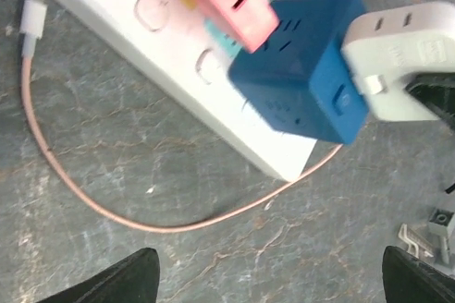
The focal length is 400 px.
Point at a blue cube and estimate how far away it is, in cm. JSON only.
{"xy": [290, 77], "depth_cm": 19.6}
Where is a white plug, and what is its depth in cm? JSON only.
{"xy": [410, 40], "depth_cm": 17.5}
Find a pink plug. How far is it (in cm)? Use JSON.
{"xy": [236, 6], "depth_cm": 16.4}
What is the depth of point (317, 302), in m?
0.433
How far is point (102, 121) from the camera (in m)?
0.212
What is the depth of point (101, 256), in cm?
23.1
